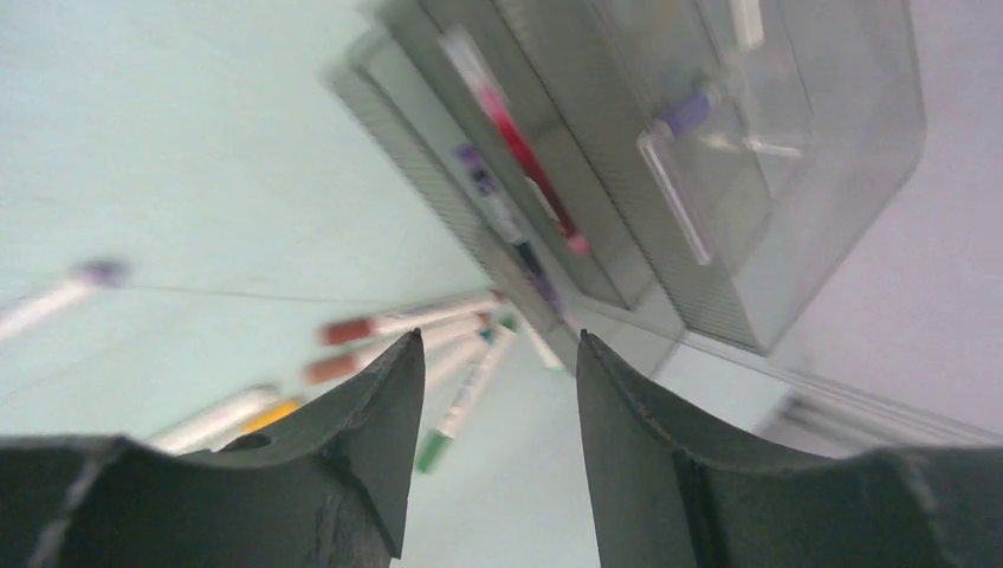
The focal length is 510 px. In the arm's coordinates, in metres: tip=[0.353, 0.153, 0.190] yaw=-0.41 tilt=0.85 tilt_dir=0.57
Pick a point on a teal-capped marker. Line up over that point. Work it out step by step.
Teal-capped marker: at (440, 438)
Going straight down, the gripper lands at: (336, 256)
Error right in the picture ≈ 0.060 m
Error up in the picture ≈ -0.131 m
Picture right, in the arm's axes = (cos(yaw), sin(yaw)) = (cos(-0.41), sin(-0.41)) = (0.917, -0.399)
Picture up, in the arm's axes = (-sin(yaw), cos(yaw)) = (0.399, 0.917)
Move = error right × picture right + error up × picture up = 0.060 × (0.917, -0.399) + (-0.131) × (0.399, 0.917) = (0.003, -0.144) m
Goal = tip + move = (0.353, 0.153) + (0.003, -0.144) = (0.356, 0.009) m
Distance to move = √(0.003² + (-0.144)²) = 0.144 m
Lined up already (within 0.02 m)? 0.144 ≥ 0.02, so no
